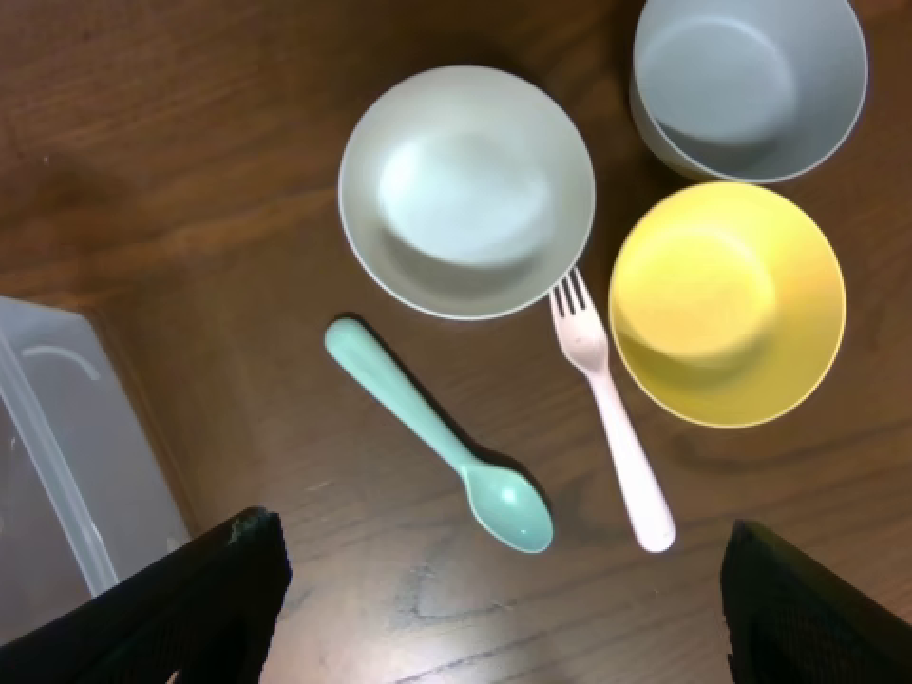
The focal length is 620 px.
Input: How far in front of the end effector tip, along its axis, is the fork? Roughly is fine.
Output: 235 mm.
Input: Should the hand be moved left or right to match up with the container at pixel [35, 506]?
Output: Left.
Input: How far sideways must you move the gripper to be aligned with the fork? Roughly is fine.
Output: Right 41 mm.
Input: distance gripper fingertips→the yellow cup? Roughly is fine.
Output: 280 mm.
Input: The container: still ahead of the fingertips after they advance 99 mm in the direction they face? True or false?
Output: True.
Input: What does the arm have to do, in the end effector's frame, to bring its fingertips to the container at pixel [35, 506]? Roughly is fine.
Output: Left 237 mm, down 136 mm, forward 175 mm.
